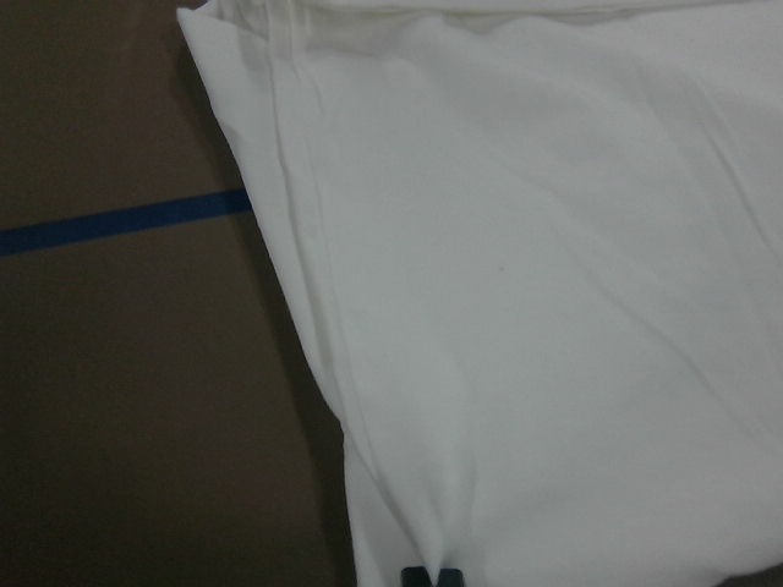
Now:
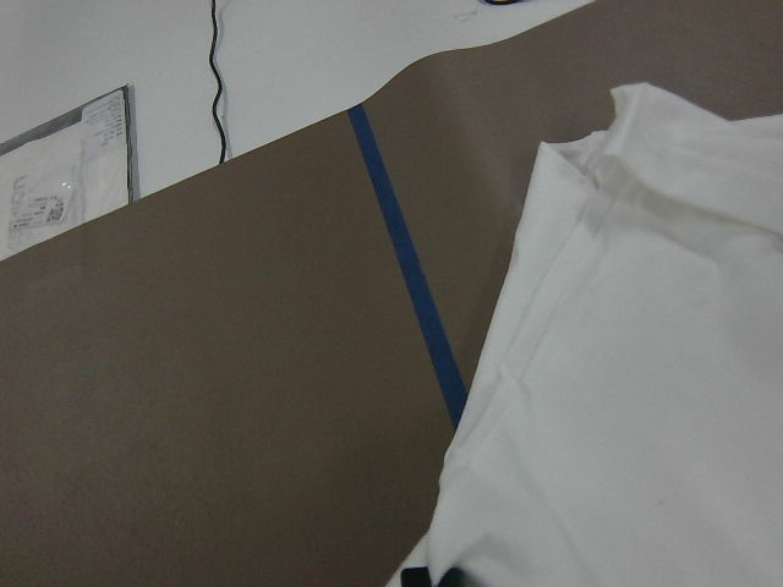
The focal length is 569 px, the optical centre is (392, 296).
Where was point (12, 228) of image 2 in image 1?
out of view
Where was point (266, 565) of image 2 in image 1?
out of view
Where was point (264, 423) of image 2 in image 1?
out of view
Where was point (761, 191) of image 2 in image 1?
out of view
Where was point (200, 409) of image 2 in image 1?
out of view
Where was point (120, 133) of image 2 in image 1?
out of view
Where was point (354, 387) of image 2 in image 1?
out of view
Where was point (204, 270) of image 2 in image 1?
out of view
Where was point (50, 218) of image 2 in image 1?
out of view
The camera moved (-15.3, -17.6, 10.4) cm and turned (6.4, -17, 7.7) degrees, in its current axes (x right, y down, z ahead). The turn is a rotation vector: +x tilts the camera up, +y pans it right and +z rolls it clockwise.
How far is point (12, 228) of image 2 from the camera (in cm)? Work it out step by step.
In image 1: out of view, so can't triangulate
Depth ≈ 55.2 cm
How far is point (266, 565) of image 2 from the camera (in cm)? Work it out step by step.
In image 1: out of view, so can't triangulate
Depth ≈ 23.6 cm
